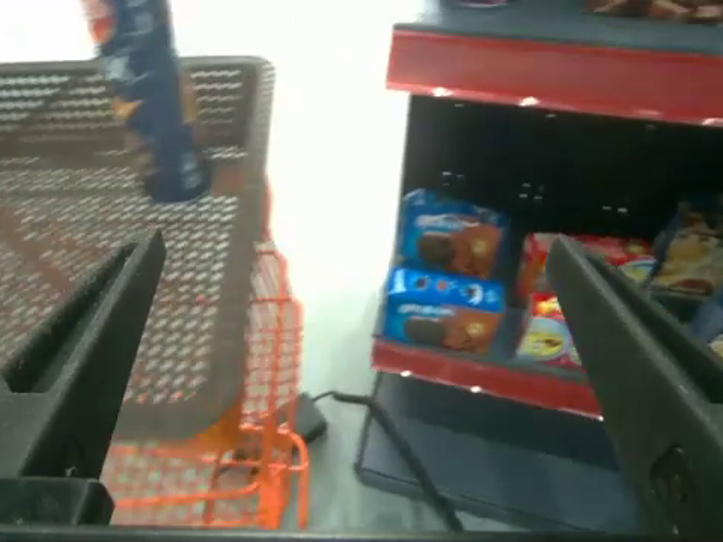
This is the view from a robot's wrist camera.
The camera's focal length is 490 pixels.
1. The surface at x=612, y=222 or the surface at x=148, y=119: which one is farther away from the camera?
The surface at x=612, y=222 sits farther back.
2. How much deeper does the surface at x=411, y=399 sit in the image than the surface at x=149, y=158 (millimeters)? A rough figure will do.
Depth difference is 648 millimetres.
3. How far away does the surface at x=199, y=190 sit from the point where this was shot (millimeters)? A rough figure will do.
About 404 millimetres.
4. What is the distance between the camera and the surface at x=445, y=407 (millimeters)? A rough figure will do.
Around 1006 millimetres.
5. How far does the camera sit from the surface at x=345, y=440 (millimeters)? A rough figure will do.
It's about 1015 millimetres away.
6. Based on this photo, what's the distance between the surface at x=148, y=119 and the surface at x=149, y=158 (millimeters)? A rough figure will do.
Around 34 millimetres.
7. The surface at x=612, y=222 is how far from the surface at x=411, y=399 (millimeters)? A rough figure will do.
approx 514 millimetres
